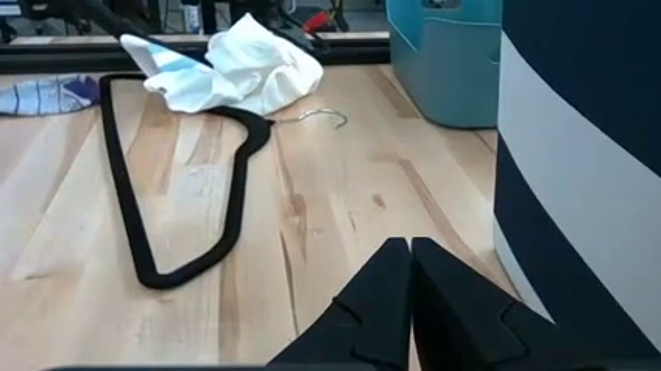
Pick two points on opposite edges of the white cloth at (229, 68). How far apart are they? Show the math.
Real size ≈ 19.2 cm
Edge pixels: (144, 84), (311, 54)
Size in the image = sqrt((311 - 144)^2 + (84 - 54)^2) = 170 px
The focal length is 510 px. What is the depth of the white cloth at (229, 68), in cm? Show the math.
Depth = focal length * real size / size in the image = 510 * 19.2 / 170 = 57.6 cm
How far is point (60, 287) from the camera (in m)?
0.322
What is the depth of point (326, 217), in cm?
40.7
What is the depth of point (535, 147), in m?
0.269
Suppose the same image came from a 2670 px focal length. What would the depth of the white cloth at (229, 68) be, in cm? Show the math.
Depth = focal length * real size / size in the image = 2670 * 19.2 / 170 = 301.6 cm
